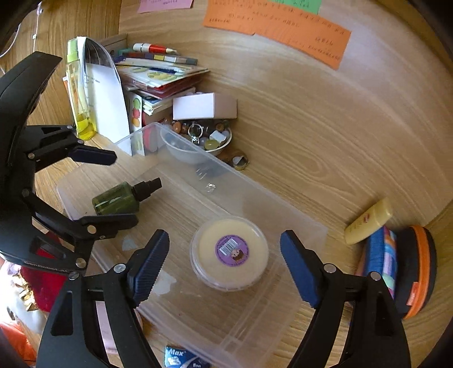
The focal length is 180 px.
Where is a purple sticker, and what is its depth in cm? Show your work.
Pixel: (232, 249)
Opposite edges: (220, 238), (244, 262)
Apparent span = √((244 - 220)² + (262 - 238)²) = 34 px
Actual span ≈ 2.9 cm
Distance = focal length · actual span / apparent span = 180 · 2.9 / 34 = 15.4 cm
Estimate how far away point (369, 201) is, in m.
0.22
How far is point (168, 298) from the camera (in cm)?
15.6
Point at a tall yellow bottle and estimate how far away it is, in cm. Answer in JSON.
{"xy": [85, 127], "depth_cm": 25.7}
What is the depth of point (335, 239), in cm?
24.5
